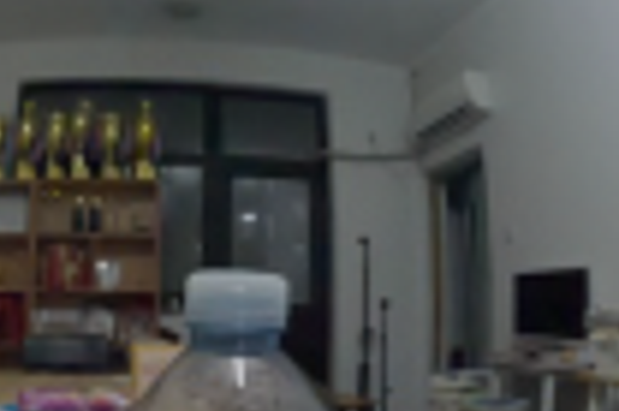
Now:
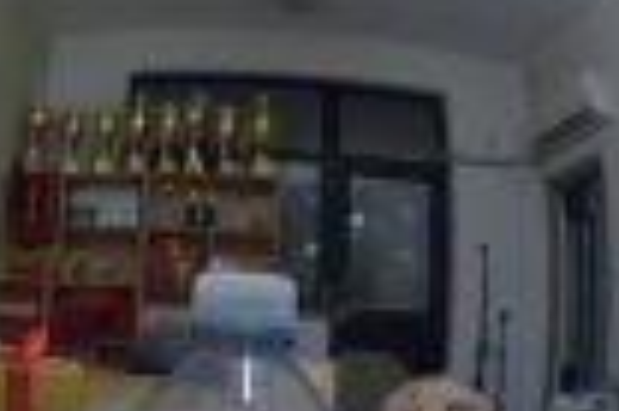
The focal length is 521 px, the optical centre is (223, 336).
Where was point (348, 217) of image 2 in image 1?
[230, 216]
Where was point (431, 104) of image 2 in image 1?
[312, 104]
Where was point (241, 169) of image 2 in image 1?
[125, 174]
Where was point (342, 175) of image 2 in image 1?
[223, 176]
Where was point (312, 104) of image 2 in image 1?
[194, 108]
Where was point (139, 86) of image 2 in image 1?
[28, 95]
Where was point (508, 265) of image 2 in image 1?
[389, 255]
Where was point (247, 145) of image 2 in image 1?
[130, 151]
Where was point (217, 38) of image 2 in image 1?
[105, 46]
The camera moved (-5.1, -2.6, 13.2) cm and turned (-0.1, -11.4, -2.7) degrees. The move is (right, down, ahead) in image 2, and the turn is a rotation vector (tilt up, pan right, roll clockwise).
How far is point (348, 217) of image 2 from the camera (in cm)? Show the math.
In image 1: (230, 216)
Lens distortion: small
Corrected for the turn = (230, 216) rotated by (0.1, 11.4, 2.7) degrees = (341, 215)
Shift in x = 341 - 348 = -7 px, too small to triangulate
Depth ≈ 348.3 cm
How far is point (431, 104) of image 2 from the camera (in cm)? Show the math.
In image 1: (312, 104)
Lens distortion: too large to triangulate
Depth ≈ 343.0 cm
